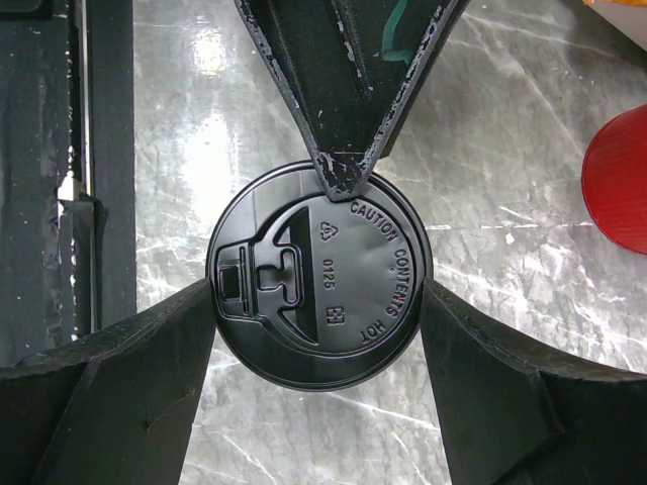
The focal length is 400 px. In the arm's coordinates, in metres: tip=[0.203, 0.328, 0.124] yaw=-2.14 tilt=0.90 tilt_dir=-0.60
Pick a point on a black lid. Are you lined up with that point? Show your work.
Black lid: pixel (317, 278)
Going straight down, the gripper lands at: (317, 289)
Offset right in the image ≈ 0.000 m
Offset up in the image ≈ 0.005 m
Image right, in the arm's axes = (cos(yaw), sin(yaw)) = (cos(-2.14), sin(-2.14)) = (-0.539, -0.842)
Image up, in the arm's axes = (-sin(yaw), cos(yaw)) = (0.842, -0.539)
Move = offset right * image right + offset up * image up = 0.000 * (-0.539, -0.842) + 0.005 * (0.842, -0.539) = (0.004, -0.003) m
New position = tip + move = (0.203, 0.328) + (0.004, -0.003) = (0.207, 0.325) m
Distance to move = sqrt(0.004^2 + (-0.003)^2) = 0.005 m
Lined up (within 0.02 m)? 0.005 < 0.02, so yes
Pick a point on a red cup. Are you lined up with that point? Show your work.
Red cup: pixel (614, 171)
Going straight down, the gripper lands at: (317, 289)
Offset right in the image ≈ 0.190 m
Offset up in the image ≈ 0.067 m
Image right, in the arm's axes = (cos(yaw), sin(yaw)) = (cos(-2.14), sin(-2.14)) = (-0.539, -0.842)
Image up, in the arm's axes = (-sin(yaw), cos(yaw)) = (0.842, -0.539)
Move = offset right * image right + offset up * image up = 0.190 * (-0.539, -0.842) + 0.067 * (0.842, -0.539) = (-0.046, -0.196) m
New position = tip + move = (0.203, 0.328) + (-0.046, -0.196) = (0.157, 0.132) m
Distance to move = sqrt((-0.046)^2 + (-0.196)^2) = 0.201 m
Lined up (within 0.02 m)? 0.201 >= 0.02, so no
